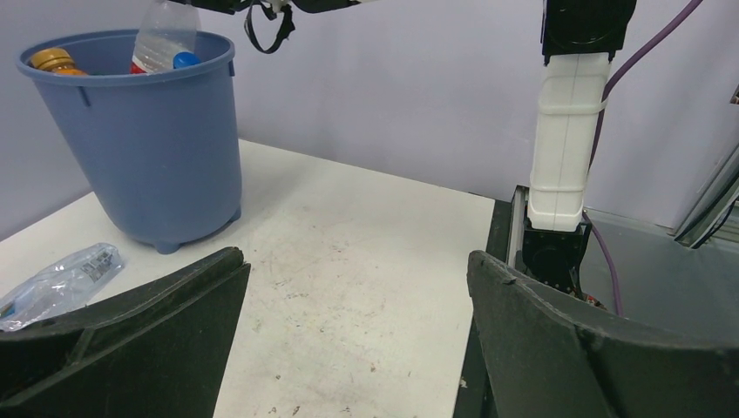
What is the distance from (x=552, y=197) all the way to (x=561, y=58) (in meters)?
0.145

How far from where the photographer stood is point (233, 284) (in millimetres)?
135

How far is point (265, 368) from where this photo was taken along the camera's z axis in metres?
0.432

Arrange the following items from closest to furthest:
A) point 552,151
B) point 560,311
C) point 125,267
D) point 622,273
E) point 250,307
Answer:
point 560,311
point 552,151
point 250,307
point 125,267
point 622,273

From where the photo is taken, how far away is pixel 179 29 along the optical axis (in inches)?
18.82

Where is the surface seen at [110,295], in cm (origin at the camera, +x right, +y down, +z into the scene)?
(-34.6, 11.0, 50.2)

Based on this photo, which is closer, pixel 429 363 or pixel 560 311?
pixel 560 311

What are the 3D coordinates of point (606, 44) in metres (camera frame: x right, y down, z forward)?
(0.203, -0.143, 0.315)

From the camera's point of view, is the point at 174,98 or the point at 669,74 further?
the point at 669,74

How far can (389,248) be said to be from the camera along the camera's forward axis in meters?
0.611

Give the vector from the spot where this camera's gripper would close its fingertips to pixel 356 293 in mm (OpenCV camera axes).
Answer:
(-10, 94, 381)

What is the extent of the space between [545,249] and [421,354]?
193mm

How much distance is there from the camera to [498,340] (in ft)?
0.371

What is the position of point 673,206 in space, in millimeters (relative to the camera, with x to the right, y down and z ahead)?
(559, -13, 680)

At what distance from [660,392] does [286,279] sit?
523 millimetres

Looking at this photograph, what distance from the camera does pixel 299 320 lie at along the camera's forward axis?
0.489 metres

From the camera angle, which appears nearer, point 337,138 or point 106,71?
point 106,71

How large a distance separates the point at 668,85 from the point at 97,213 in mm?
959

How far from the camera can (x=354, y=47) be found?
73.4 cm

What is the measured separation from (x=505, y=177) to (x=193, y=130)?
0.580 metres

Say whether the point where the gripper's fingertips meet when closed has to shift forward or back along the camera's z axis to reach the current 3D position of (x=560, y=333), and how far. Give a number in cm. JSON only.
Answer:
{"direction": "back", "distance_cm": 7.4}

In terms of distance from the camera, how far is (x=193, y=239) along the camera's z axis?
574 mm

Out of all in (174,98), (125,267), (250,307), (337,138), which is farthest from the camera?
(337,138)

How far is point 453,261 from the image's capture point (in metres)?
0.594

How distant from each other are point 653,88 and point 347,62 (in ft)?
1.749

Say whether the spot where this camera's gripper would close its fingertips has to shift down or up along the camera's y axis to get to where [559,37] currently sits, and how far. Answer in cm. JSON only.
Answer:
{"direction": "up", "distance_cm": 16.8}

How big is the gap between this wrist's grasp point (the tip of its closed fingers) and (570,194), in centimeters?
33.9
